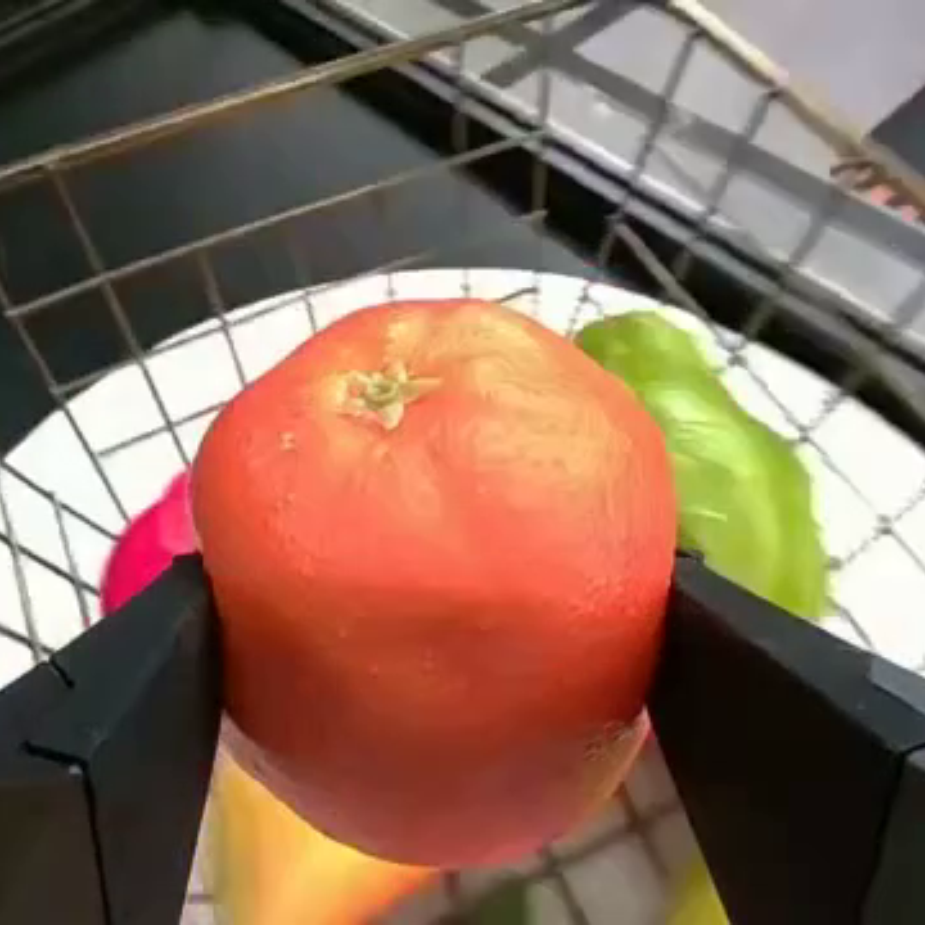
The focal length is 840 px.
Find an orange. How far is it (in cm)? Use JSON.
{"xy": [435, 597], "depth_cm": 8.8}
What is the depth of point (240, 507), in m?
0.094
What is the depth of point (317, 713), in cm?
9.4
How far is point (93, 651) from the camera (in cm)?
7.7
